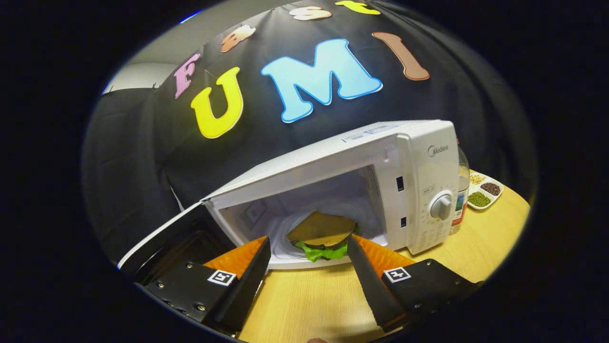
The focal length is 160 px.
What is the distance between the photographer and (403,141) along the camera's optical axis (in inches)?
5.27

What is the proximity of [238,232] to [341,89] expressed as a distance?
0.525m

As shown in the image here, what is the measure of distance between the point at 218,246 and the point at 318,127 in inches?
18.12

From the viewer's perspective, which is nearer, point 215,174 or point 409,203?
point 409,203

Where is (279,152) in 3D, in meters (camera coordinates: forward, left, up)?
(0.534, 0.105, 0.103)

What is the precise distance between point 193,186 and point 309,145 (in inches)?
25.96

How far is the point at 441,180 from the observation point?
0.132 metres

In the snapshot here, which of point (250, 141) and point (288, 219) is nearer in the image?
point (288, 219)

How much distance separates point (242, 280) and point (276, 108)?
1.783 feet

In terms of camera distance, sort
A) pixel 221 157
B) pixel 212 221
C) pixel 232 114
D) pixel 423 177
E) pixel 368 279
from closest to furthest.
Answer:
pixel 368 279 → pixel 423 177 → pixel 212 221 → pixel 232 114 → pixel 221 157

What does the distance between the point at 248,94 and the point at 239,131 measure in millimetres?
172

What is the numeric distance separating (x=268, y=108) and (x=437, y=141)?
20.41 inches

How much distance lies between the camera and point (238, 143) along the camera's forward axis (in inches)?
21.61

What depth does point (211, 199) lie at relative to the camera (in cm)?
21.2

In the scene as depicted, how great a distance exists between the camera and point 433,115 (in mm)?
370

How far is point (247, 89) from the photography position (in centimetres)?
47.2

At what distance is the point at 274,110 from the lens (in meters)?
0.486

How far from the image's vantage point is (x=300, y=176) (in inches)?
6.53

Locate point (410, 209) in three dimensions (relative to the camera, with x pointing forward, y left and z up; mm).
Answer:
(167, -131, -47)

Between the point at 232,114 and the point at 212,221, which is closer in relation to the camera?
the point at 212,221

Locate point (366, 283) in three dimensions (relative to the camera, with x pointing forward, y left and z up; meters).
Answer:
(0.080, -0.040, -0.085)

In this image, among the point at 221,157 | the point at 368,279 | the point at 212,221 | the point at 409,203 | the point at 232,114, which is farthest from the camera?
the point at 221,157

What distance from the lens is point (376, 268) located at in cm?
8.2
